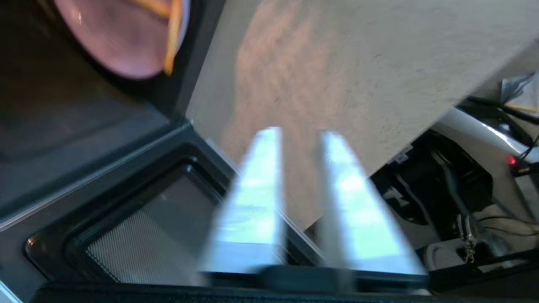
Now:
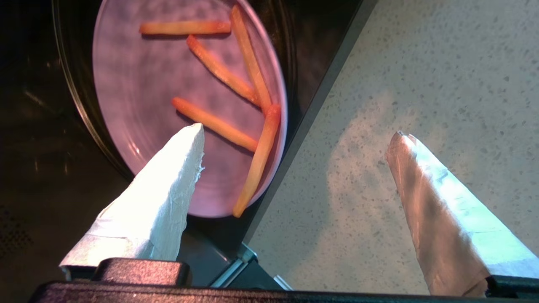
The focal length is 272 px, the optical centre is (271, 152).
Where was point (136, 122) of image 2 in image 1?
out of view
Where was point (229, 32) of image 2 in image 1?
out of view
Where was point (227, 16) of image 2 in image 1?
out of view
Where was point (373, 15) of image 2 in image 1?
out of view
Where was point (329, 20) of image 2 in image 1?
out of view
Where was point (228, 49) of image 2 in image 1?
out of view
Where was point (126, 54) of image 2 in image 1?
out of view
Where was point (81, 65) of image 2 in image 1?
out of view
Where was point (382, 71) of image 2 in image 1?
out of view
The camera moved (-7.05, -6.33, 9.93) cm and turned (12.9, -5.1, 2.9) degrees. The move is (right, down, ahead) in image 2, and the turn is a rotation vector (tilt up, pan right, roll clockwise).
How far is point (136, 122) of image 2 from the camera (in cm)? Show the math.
In image 1: out of view, so can't triangulate
Estimated depth ≈ 26.6 cm
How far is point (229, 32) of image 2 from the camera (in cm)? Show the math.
In image 1: out of view, so can't triangulate
Estimated depth ≈ 19.5 cm
